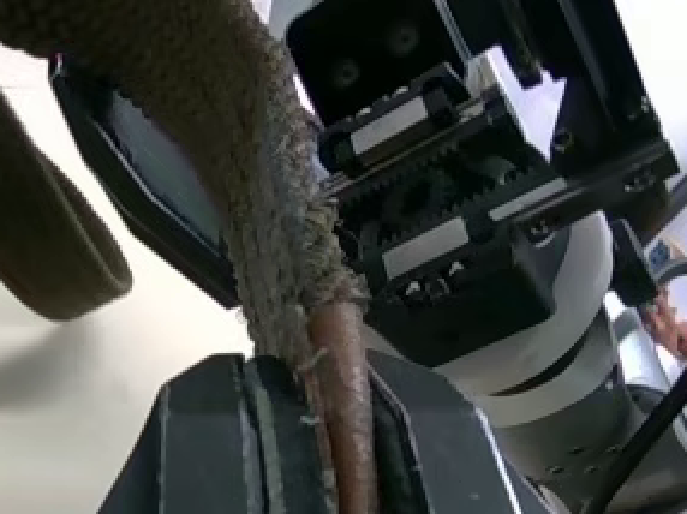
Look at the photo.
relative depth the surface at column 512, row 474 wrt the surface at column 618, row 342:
-0.193 metres
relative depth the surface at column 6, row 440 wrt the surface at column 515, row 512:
0.207 metres
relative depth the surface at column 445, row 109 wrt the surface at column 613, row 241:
-0.037 metres
